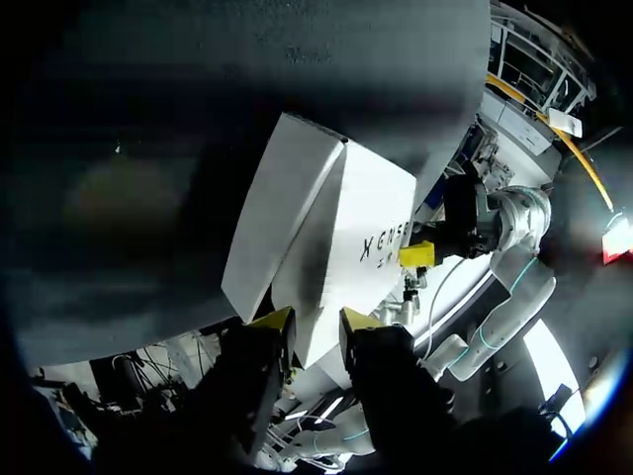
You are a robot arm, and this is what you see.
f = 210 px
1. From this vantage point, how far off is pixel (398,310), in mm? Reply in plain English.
It's roughly 1397 mm from the lens.
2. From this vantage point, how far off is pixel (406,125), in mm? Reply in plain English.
It's roughly 199 mm from the lens.
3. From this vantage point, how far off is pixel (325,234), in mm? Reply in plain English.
It's roughly 101 mm from the lens.
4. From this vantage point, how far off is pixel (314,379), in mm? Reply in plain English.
It's roughly 5559 mm from the lens.
